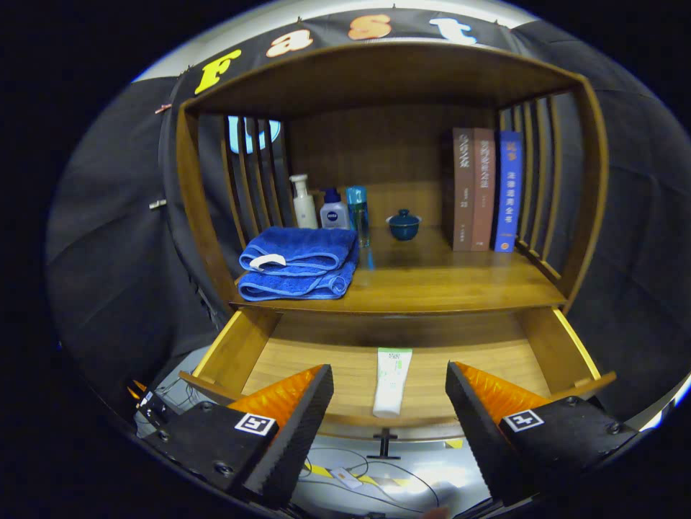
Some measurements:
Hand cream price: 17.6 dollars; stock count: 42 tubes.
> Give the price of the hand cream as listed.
The hand cream is listed at 17.6 dollars.
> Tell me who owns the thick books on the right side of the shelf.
Can't tell from the photo.
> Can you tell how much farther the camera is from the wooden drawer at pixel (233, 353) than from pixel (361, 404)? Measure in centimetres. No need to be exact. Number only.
4
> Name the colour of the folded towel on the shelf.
The folded towel is blue.
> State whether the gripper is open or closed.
The gripper is open, with a wide gap between its jaws.
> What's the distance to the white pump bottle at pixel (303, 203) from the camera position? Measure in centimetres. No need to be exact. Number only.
47
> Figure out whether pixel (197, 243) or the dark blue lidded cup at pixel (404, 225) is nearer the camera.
pixel (197, 243)
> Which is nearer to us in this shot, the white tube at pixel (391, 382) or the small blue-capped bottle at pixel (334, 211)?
white tube
